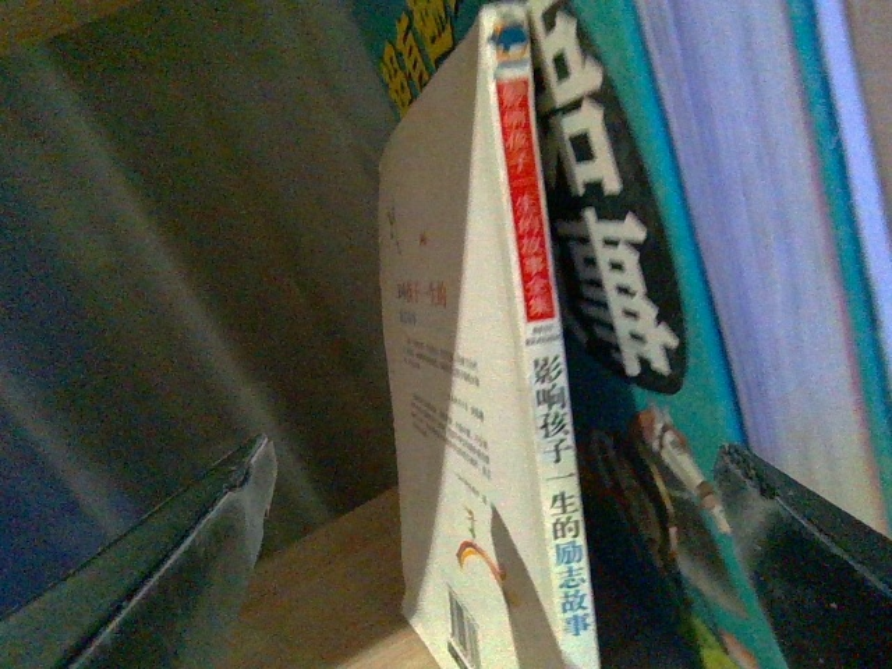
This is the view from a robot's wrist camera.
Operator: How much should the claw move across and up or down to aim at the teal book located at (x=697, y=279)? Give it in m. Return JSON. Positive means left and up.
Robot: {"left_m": -0.035, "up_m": 0.031}
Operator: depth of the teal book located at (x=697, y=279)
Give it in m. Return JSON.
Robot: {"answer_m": 0.096}
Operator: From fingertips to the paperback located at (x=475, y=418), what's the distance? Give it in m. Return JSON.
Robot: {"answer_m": 0.048}
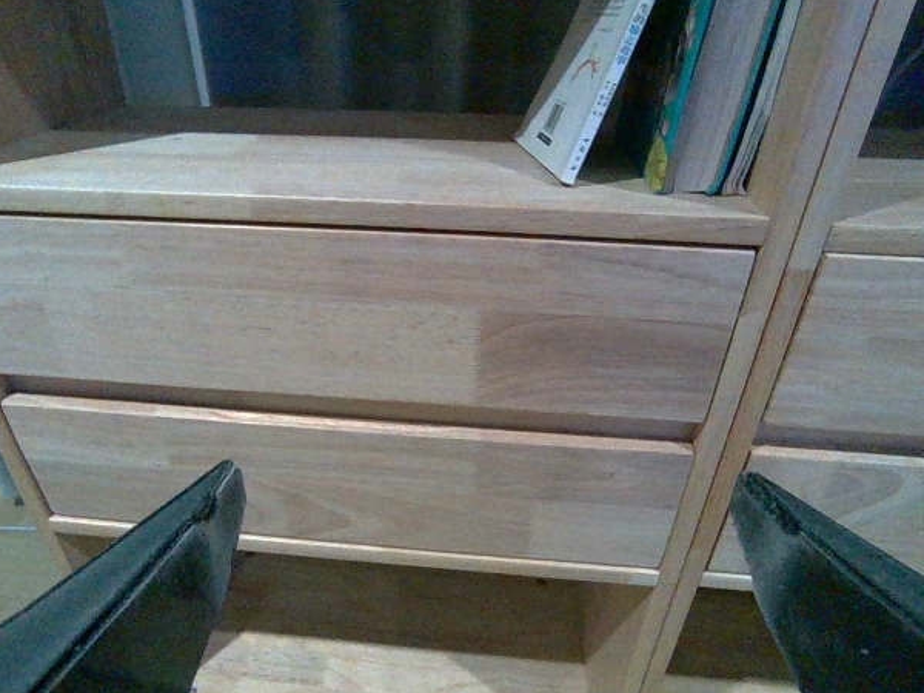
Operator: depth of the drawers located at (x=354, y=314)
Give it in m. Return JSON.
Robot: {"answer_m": 0.420}
